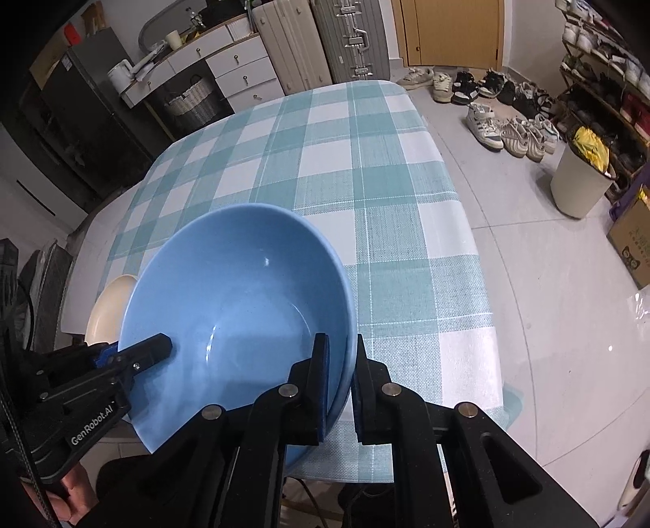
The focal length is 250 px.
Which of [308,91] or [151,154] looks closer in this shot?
[308,91]

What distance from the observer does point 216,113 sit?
124.1cm

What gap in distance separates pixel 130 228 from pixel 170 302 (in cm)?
42.9

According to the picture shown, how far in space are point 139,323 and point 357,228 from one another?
0.23 meters

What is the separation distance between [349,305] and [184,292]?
5.51 inches

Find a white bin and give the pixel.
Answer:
[577, 183]

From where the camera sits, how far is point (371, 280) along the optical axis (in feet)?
0.79

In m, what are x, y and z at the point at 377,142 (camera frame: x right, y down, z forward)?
(0.060, -0.204, 0.324)

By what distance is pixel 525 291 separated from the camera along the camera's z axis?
0.60 meters

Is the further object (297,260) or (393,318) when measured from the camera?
(393,318)

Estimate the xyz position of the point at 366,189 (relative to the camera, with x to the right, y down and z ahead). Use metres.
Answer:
(0.037, -0.111, 0.288)

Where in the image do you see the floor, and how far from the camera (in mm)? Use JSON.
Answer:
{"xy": [549, 284], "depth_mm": 583}

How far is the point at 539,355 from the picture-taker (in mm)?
521

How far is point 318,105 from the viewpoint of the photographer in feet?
1.34

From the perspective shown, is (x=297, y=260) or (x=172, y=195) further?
(x=172, y=195)

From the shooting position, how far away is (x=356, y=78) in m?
1.08

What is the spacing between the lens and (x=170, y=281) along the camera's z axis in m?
0.16

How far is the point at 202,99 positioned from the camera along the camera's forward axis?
1.09 meters

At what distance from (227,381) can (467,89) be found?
5.429 feet
